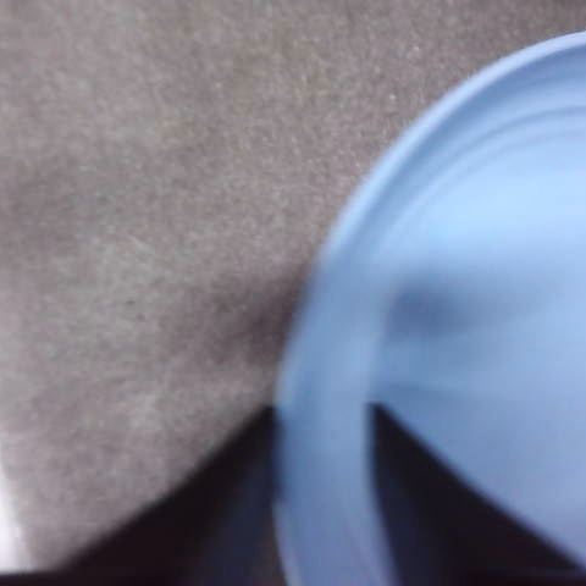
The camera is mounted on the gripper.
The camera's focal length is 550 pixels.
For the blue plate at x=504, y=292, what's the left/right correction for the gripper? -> Right 5.2cm.
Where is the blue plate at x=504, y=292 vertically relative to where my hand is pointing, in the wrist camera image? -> Up 1.4cm.
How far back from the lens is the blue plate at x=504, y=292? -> 16.0cm.
